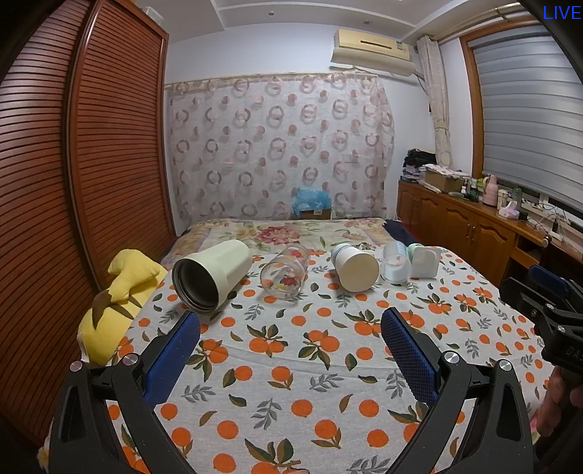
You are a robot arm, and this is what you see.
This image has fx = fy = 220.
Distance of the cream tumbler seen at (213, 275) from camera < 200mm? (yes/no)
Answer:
No
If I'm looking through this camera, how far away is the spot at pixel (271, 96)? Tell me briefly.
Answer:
Its depth is about 1826mm.
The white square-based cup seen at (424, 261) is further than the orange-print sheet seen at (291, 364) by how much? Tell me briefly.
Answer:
145mm.
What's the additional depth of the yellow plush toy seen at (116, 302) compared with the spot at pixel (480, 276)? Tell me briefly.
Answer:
The yellow plush toy seen at (116, 302) sits 61mm further back.
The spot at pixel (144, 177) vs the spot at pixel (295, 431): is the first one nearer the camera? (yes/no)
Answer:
No
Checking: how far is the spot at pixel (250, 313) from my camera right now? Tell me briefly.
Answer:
I'd estimate 323mm.
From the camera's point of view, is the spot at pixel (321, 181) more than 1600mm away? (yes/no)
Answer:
Yes
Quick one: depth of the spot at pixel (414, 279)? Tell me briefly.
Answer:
386mm, roughly.
